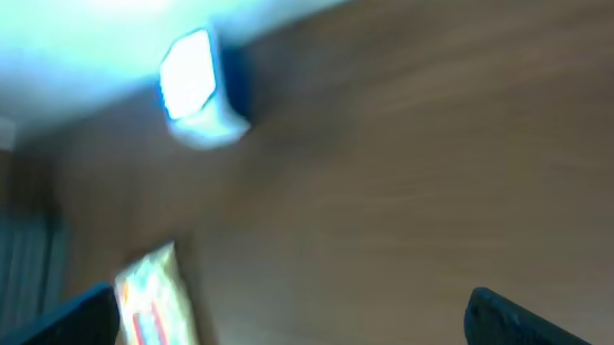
Tell me the distance between the camera and the packet at pixel (x=149, y=315).
Answer:
45.3 cm
What's the range from the camera to the surface at (x=439, y=250)?
Answer:
31.9 cm
If I'm looking through this camera, how far away is the surface at (x=355, y=238)?
Answer:
36.1 cm
Estimate how far from the lens the scanner at pixel (x=196, y=87) is.
Answer:
42.5 cm
